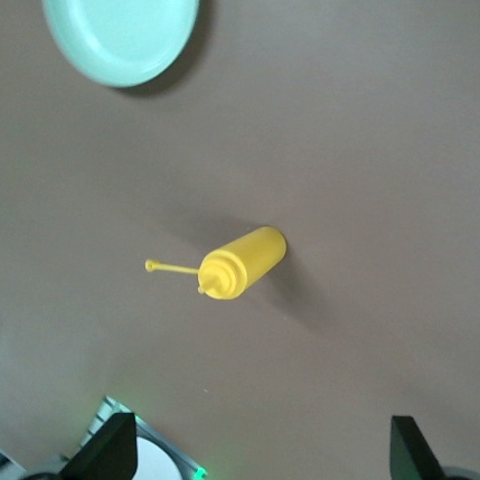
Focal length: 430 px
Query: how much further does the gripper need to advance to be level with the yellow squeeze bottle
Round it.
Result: Along the tool axis, the yellow squeeze bottle sits beyond the tool tip by 0.23 metres.
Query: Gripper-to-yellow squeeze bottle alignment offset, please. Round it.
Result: In the wrist camera view, aligning the jaws with the yellow squeeze bottle takes a move of 0.05 metres left and 0.03 metres up.
